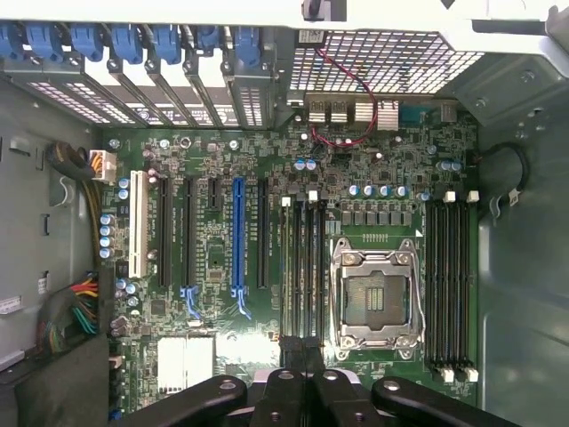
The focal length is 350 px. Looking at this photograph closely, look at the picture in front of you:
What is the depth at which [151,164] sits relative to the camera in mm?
296

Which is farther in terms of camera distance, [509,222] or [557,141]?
[509,222]

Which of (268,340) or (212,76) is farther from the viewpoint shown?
(268,340)

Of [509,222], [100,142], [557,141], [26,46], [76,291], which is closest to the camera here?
[26,46]

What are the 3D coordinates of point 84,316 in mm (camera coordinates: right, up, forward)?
(-149, -73, 258)

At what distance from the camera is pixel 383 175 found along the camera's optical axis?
0.994 ft

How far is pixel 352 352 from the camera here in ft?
0.980

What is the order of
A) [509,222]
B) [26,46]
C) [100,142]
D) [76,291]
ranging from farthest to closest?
[100,142] → [509,222] → [76,291] → [26,46]

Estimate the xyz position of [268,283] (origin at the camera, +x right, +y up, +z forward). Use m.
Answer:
(-0.013, -0.055, 0.294)

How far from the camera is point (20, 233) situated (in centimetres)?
21.1

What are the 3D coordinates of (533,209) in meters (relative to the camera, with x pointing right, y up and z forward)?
(0.177, 0.006, 0.245)

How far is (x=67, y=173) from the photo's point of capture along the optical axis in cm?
23.6

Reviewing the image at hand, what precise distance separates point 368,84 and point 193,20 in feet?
0.473

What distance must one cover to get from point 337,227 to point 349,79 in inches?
4.69

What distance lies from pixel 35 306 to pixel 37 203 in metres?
0.067

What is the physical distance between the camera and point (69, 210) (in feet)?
0.860

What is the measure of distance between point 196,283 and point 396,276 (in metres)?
0.170

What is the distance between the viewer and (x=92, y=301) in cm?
26.7

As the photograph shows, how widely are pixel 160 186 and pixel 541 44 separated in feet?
0.869

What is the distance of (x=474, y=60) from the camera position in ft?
0.701

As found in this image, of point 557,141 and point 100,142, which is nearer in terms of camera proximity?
point 557,141

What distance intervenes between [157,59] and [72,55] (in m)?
0.046

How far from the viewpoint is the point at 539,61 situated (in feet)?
0.584
